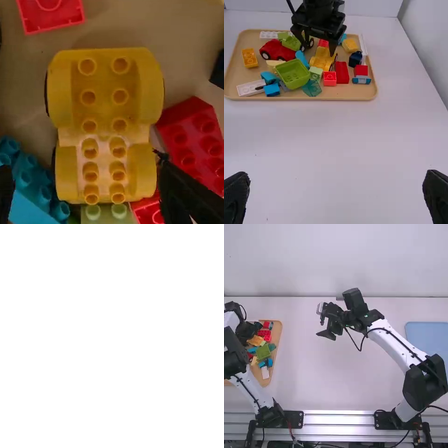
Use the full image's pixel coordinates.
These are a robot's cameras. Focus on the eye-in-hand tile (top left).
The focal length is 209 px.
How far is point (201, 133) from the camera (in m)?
0.12
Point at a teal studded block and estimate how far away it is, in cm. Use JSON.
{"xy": [27, 181], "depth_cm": 12.0}
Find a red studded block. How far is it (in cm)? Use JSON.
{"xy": [200, 146], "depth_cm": 12.2}
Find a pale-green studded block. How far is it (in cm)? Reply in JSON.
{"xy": [107, 214], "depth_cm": 12.8}
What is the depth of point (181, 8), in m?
0.12
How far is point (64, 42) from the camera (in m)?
0.12
